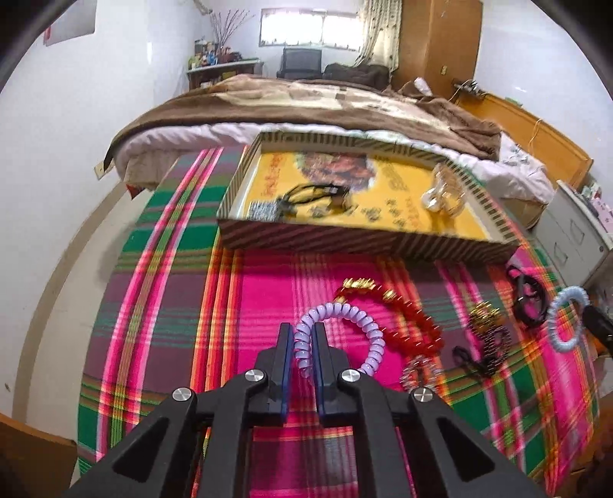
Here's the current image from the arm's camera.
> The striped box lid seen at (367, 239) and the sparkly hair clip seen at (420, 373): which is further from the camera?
striped box lid
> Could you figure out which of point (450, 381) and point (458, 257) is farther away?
point (458, 257)
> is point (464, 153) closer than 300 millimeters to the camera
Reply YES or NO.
NO
